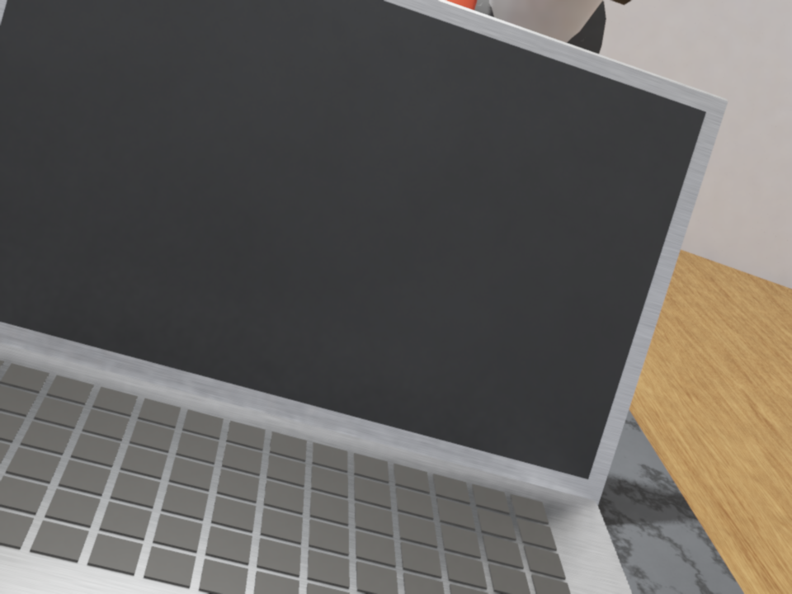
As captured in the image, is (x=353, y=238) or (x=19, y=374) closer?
(x=19, y=374)

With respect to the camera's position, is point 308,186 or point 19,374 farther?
point 308,186

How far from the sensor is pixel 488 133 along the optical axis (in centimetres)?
46.7

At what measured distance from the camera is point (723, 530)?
2.145m

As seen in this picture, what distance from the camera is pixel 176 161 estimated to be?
44.8 cm

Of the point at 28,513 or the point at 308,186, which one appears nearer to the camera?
the point at 28,513

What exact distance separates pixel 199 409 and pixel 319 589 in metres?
0.116

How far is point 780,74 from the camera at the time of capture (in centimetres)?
390.2

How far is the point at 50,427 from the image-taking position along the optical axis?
0.401m

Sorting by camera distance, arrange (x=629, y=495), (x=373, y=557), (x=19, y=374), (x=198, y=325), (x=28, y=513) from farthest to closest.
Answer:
(x=629, y=495) > (x=198, y=325) > (x=19, y=374) > (x=373, y=557) > (x=28, y=513)

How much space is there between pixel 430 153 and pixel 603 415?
0.150 m

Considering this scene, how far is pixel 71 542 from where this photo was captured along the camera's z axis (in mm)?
347

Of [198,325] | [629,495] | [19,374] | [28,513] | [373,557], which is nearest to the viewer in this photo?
[28,513]

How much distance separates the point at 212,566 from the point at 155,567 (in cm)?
2.0

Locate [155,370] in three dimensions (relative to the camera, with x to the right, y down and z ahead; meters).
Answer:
(-0.107, 0.033, 0.457)

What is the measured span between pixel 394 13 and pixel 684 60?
370.8 centimetres

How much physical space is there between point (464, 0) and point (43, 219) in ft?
0.864

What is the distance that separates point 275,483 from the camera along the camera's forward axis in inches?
16.44

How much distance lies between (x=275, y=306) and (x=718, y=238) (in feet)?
12.941

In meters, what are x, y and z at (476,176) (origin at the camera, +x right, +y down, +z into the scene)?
(0.037, -0.055, 0.469)

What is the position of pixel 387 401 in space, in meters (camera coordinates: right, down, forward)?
(-0.004, 0.048, 0.474)

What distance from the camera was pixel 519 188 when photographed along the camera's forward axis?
1.549 feet

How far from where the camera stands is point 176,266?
453mm
